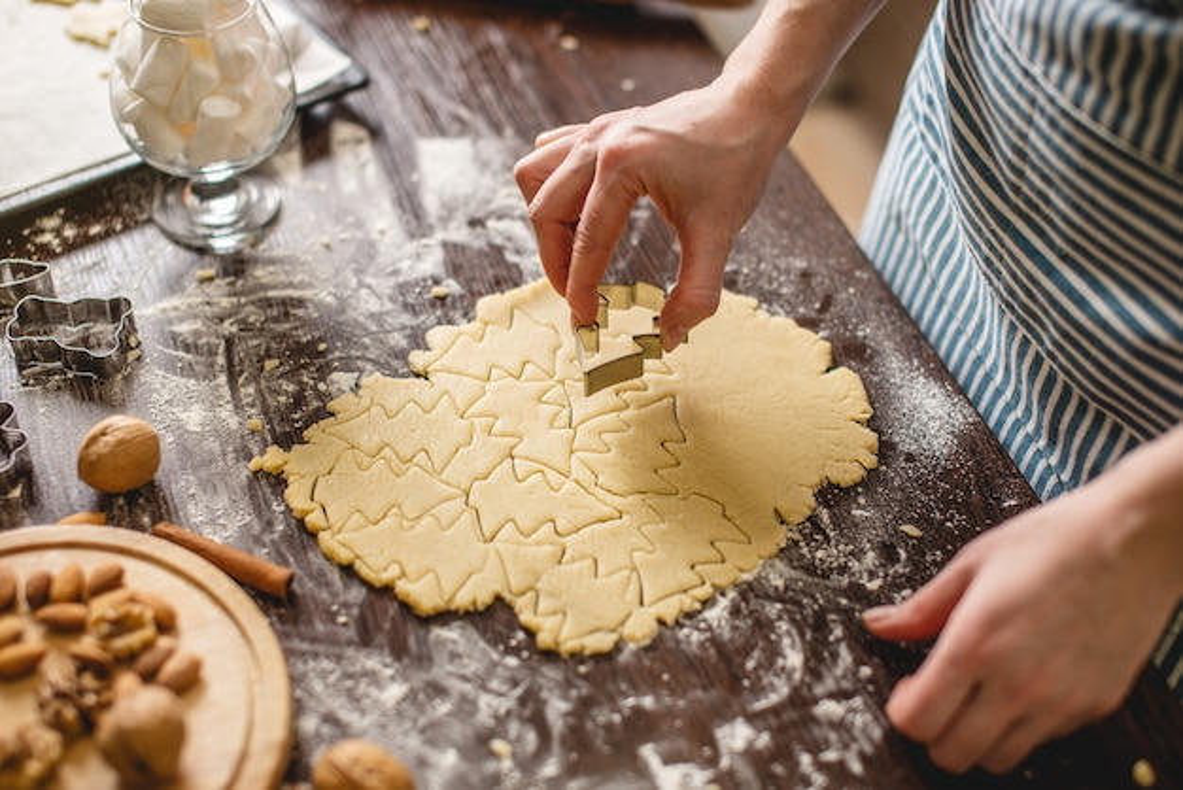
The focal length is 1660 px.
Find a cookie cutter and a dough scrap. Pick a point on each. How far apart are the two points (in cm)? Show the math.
Cookie cutter: pixel (634, 350), depth ≈ 88.4 cm
Dough scrap: pixel (581, 469), depth ≈ 84.5 cm
Gap across the image ≈ 6.7 cm
Depth gap = 88.4 - 84.5 = 3.9 cm
Straight-line distance = √(gap across the image² + depth gap²) = √(6.7² + 3.9²) = 7.8 cm
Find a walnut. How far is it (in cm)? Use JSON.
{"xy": [72, 694], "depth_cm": 70.6}
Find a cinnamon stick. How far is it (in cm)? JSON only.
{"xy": [231, 560], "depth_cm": 78.1}
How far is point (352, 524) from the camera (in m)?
0.807
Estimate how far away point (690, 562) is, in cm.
80.7
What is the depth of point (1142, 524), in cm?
68.8
